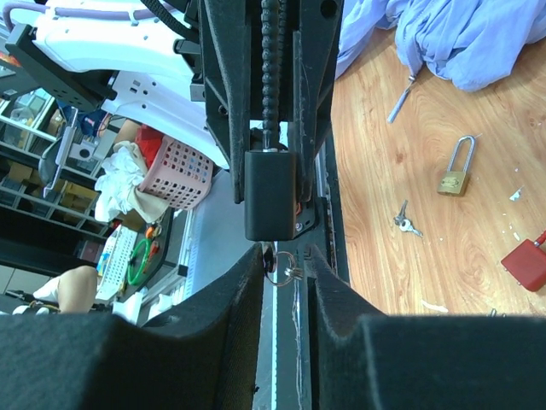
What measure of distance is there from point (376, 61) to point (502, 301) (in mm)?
463

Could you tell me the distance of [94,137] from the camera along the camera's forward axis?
3.110 ft

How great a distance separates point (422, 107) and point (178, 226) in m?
0.964

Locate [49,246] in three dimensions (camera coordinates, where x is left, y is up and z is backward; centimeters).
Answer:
(264.5, -49.0, -453.9)

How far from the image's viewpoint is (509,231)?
0.332 m

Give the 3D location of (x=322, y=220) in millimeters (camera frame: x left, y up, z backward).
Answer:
(-79, -25, -583)

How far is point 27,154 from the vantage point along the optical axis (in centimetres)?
419.5

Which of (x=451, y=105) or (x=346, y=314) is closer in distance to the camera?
(x=346, y=314)

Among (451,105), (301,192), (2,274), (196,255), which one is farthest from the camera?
(2,274)

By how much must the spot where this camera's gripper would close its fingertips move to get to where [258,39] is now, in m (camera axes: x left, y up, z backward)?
(0.012, 0.089, -0.007)

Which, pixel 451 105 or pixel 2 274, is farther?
pixel 2 274

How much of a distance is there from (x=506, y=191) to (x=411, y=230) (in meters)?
0.113

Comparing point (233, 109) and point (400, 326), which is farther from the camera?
point (233, 109)

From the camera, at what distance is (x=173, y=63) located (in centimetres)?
34.0

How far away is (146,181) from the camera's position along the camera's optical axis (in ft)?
3.185

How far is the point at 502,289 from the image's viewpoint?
31.8 cm

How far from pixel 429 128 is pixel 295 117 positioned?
38.4 cm

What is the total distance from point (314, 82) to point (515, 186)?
0.298 meters

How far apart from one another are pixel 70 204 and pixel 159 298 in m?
4.349

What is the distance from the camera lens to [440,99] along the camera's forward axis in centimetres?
46.8

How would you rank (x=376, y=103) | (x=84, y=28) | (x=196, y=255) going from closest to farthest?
(x=84, y=28), (x=376, y=103), (x=196, y=255)

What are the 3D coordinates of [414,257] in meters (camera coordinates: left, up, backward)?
(-0.164, -0.061, -0.413)

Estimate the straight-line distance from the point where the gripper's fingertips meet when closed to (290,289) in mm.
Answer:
446

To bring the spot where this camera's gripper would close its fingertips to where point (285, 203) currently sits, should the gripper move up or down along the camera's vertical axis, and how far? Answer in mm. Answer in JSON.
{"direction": "up", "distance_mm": 19}

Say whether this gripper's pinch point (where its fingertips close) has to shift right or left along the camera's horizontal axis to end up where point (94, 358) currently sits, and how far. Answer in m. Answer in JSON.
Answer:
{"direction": "left", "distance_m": 0.021}

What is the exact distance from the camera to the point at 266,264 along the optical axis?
137 mm

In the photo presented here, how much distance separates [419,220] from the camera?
1.398ft
